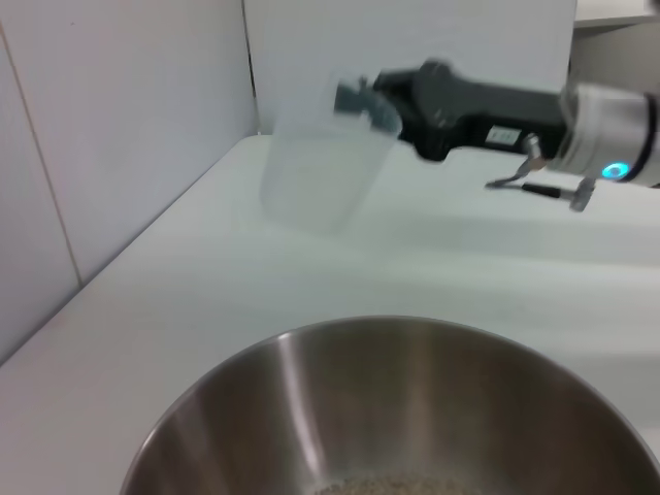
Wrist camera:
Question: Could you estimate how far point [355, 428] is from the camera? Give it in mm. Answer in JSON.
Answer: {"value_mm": 355}

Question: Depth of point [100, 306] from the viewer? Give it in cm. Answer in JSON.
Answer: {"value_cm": 52.4}

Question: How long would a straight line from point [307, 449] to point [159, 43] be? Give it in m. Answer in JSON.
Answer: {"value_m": 0.450}

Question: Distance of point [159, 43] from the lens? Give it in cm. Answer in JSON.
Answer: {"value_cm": 63.0}

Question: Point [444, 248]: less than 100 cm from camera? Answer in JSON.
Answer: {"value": true}

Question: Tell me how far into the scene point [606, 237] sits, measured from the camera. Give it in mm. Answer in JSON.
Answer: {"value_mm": 565}

